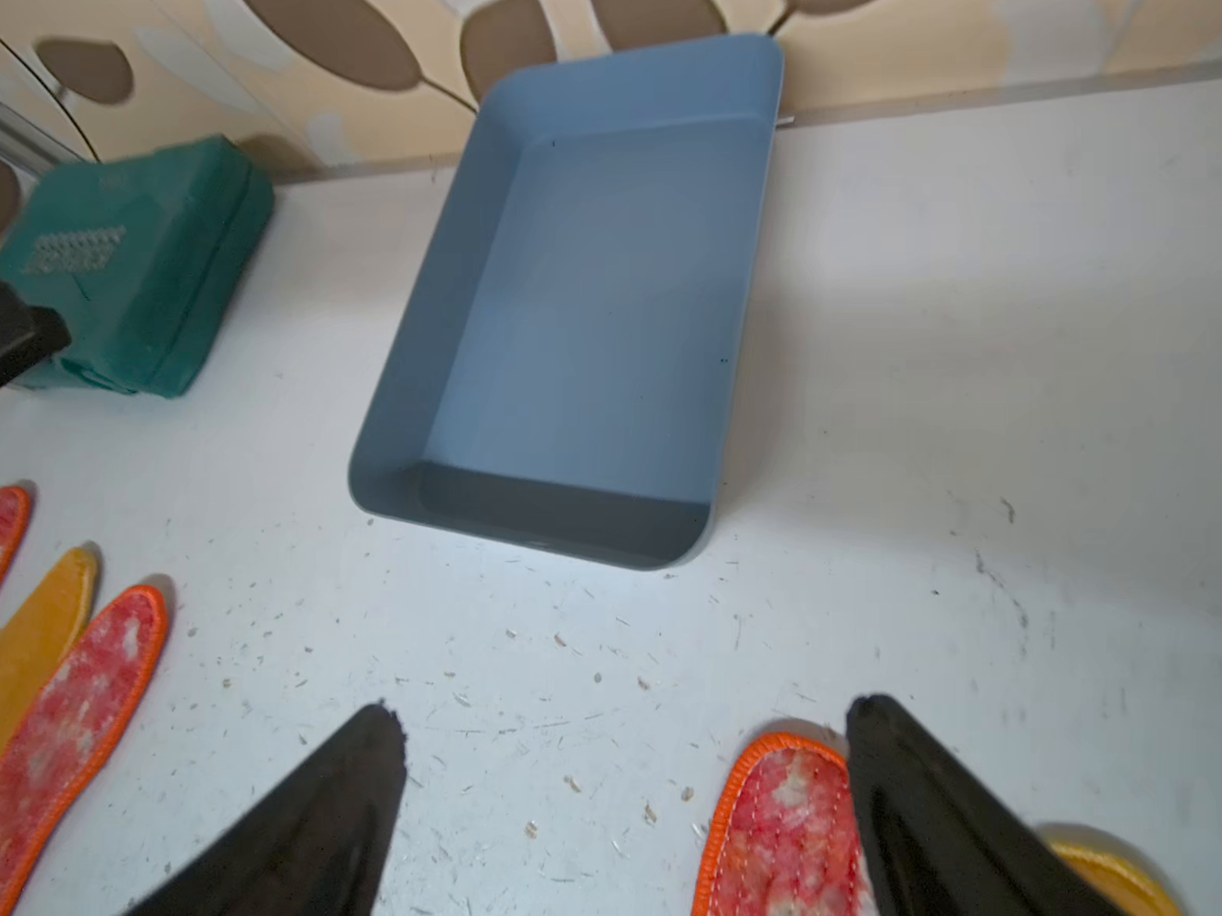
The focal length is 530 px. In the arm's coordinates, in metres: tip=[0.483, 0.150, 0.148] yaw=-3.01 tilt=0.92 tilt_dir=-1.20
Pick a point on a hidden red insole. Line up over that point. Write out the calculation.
Hidden red insole: pixel (785, 842)
Spot straight below the gripper: (718, 709)
Offset right in the image ≈ 0.021 m
Offset up in the image ≈ -0.039 m
Image right, in the arm's axes = (cos(yaw), sin(yaw)) = (cos(-3.01), sin(-3.01)) = (-0.991, -0.131)
Image up, in the arm's axes = (-sin(yaw), cos(yaw)) = (0.131, -0.991)
Move = offset right × image right + offset up × image up = 0.021 × (-0.991, -0.131) + (-0.039) × (0.131, -0.991) = (-0.026, 0.036) m
Target = tip + move = (0.483, 0.150) + (-0.026, 0.036) = (0.457, 0.186) m
Length of the move = √((-0.026)² + 0.036²) = 0.044 m
Lined up already (within 0.02 m)? 0.044 ≥ 0.02, so no
